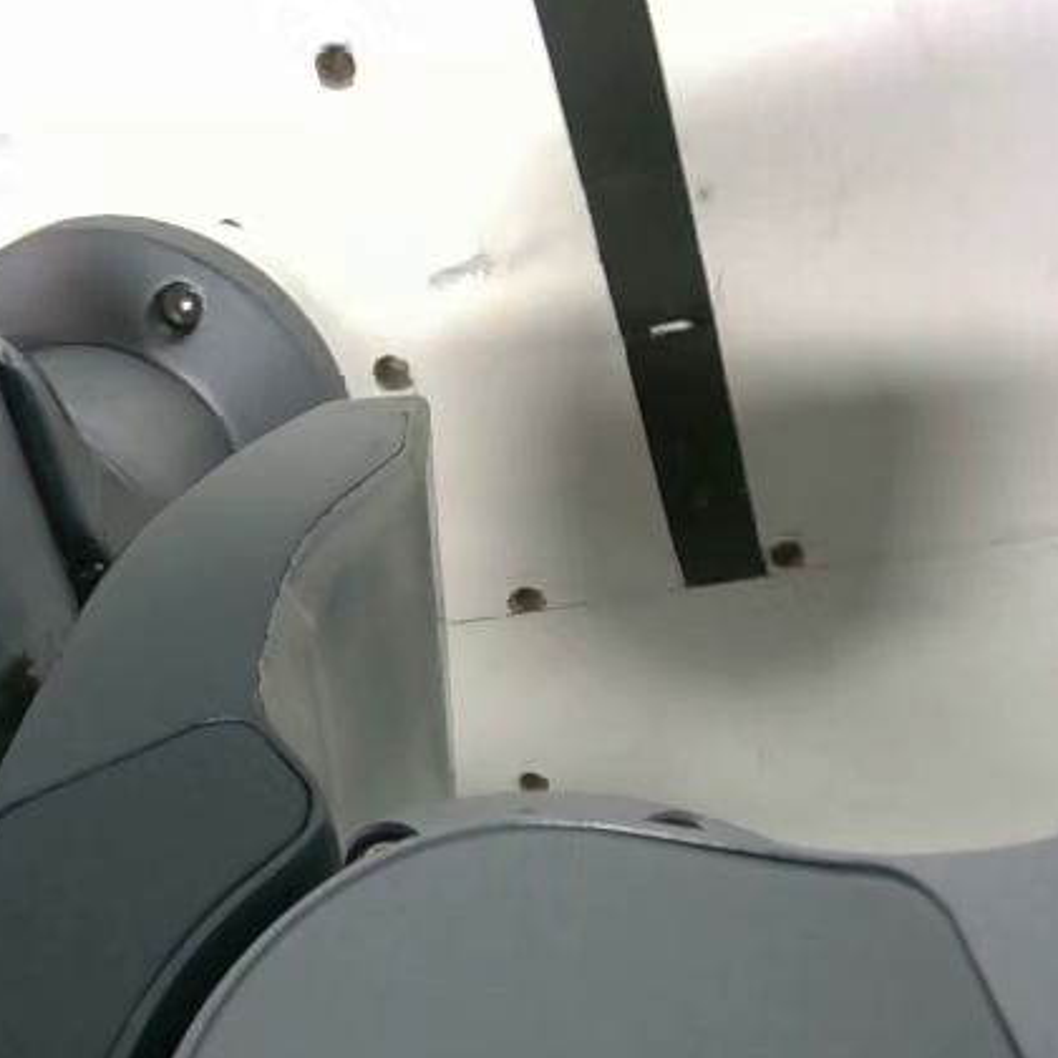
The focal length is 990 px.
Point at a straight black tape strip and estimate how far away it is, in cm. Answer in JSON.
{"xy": [641, 248], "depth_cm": 20.3}
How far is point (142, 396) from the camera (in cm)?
20.8
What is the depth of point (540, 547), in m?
0.25
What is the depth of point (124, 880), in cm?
6.5
